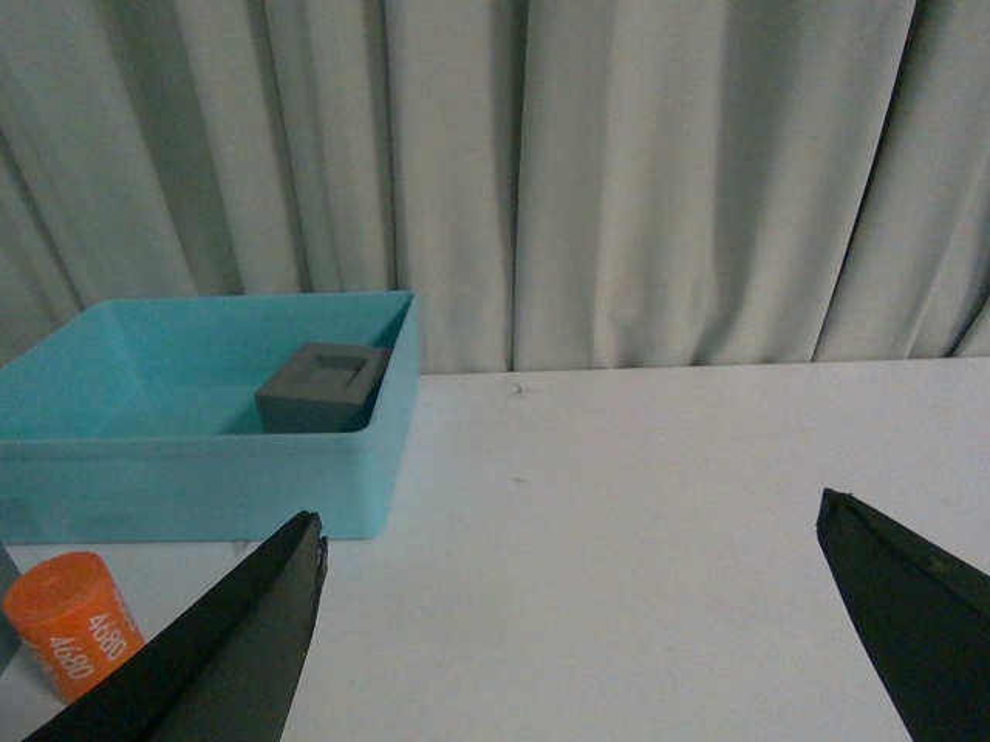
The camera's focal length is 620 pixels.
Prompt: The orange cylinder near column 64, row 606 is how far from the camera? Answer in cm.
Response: 31.9cm.

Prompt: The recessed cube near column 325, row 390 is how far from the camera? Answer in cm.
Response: 48.3cm.

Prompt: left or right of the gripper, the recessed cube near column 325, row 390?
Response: Left.

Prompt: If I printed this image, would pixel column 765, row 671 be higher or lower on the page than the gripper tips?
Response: Lower.

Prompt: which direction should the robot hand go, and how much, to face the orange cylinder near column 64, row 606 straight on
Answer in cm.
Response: 23.4cm to the left, 19.4cm down.

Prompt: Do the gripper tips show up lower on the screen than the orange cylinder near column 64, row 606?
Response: No.

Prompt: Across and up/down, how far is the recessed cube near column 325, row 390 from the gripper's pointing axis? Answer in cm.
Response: 14.3cm to the left, 18.1cm down.

